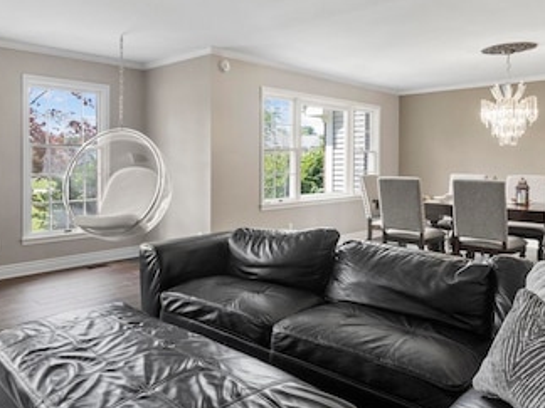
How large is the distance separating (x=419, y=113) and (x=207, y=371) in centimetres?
721

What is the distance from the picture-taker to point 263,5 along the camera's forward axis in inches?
143

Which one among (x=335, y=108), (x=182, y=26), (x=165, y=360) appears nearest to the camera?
(x=165, y=360)

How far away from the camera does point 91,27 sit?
396 centimetres

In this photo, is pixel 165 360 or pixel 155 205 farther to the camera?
pixel 155 205

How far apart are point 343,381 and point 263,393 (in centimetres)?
63

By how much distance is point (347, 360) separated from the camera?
2133mm

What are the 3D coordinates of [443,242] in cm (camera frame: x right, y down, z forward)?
(166, 37, 516)

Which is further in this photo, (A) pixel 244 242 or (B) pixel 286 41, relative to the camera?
(B) pixel 286 41

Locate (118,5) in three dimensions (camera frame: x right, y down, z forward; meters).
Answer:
(-1.21, -1.56, 3.44)

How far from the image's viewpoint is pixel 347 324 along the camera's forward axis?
2.31 m

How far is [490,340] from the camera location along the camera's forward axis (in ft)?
7.58

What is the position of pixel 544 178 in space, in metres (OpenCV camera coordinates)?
(2.95, -0.31, 5.86)

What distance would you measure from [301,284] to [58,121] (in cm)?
347

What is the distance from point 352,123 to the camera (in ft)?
24.1

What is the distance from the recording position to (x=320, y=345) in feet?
7.27

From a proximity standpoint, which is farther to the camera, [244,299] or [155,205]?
[155,205]

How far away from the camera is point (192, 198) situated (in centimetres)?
514

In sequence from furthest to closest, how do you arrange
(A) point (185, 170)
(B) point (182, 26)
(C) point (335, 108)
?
(C) point (335, 108), (A) point (185, 170), (B) point (182, 26)

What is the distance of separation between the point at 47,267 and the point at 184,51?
279cm

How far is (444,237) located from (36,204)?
14.0ft

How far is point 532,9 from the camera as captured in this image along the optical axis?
158 inches

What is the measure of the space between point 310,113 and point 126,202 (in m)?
3.34
